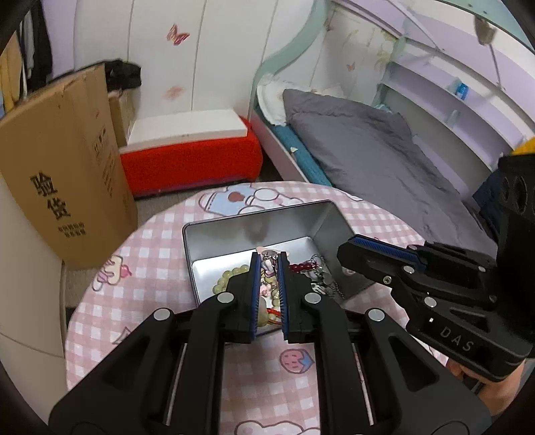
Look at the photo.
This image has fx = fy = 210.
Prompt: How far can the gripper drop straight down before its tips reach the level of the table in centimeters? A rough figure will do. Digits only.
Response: 8

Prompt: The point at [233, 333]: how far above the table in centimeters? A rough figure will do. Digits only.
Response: 11

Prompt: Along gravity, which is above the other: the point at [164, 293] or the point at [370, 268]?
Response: point at [370, 268]

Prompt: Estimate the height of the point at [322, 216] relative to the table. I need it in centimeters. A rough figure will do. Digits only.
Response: 5

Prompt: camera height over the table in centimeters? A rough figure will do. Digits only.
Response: 20

